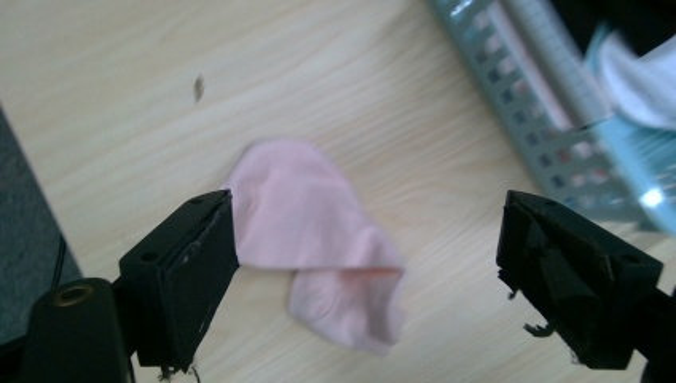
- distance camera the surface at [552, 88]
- 16.1 centimeters
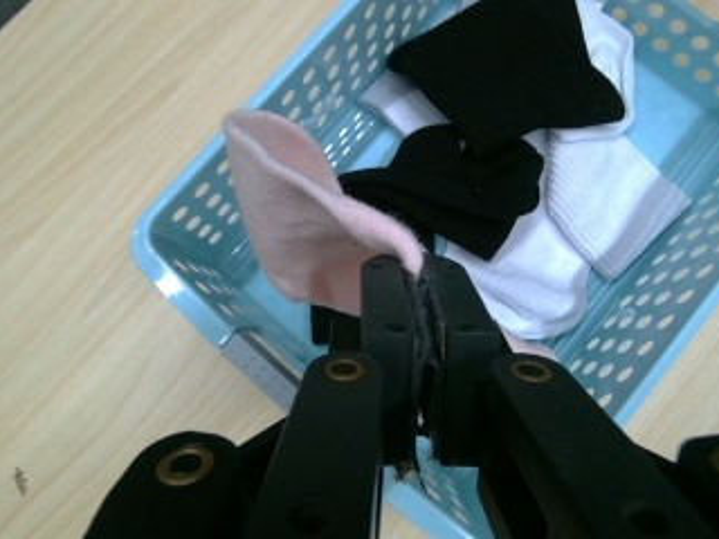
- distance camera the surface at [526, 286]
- 27.0 centimeters
